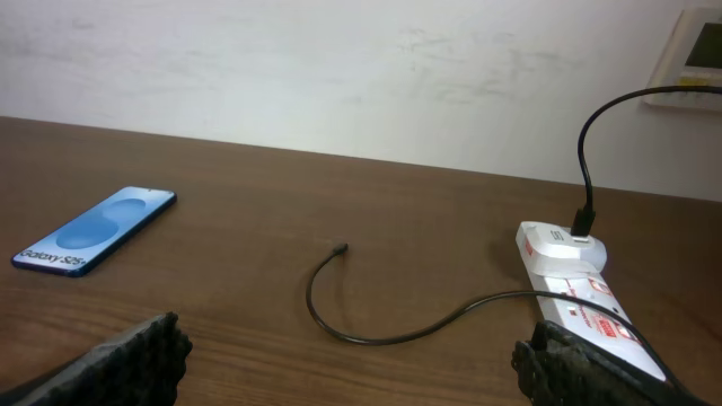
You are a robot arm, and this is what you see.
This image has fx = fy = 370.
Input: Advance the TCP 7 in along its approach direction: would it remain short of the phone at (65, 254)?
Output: yes
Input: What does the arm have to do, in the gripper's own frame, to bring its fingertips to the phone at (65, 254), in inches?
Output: 11 in to the left / 5 in down / 9 in forward
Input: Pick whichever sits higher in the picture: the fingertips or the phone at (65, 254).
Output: the phone at (65, 254)
